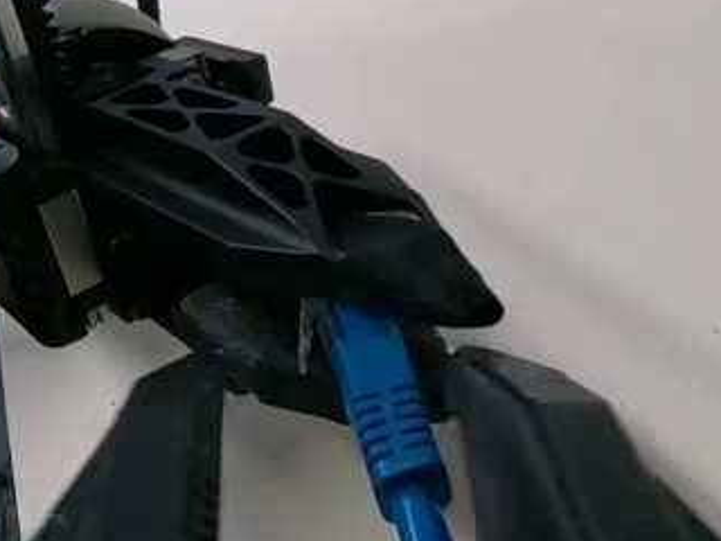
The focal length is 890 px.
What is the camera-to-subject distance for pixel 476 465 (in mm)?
95

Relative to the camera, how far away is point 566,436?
0.076m

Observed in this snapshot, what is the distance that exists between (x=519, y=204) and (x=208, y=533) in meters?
0.173

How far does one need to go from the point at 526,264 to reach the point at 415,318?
99mm

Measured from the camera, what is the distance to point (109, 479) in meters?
0.071

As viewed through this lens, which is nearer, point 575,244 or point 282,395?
point 282,395

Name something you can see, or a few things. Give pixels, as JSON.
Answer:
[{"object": "cable", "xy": [404, 476]}]

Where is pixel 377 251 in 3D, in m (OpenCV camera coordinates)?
(0.002, -0.002, 0.120)

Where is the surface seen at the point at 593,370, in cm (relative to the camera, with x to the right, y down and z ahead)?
(4.7, 2.0, 18.6)

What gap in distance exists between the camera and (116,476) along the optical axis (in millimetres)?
71

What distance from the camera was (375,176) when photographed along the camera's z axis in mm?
135

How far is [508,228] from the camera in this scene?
226 mm

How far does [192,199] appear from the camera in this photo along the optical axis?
0.135 m

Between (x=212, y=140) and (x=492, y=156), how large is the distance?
0.398 ft

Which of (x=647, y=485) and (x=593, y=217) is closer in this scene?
(x=647, y=485)

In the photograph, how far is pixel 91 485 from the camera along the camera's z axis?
0.231ft

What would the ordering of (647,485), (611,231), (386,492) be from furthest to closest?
(611,231) > (386,492) > (647,485)

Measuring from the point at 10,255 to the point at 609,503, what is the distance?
115 millimetres
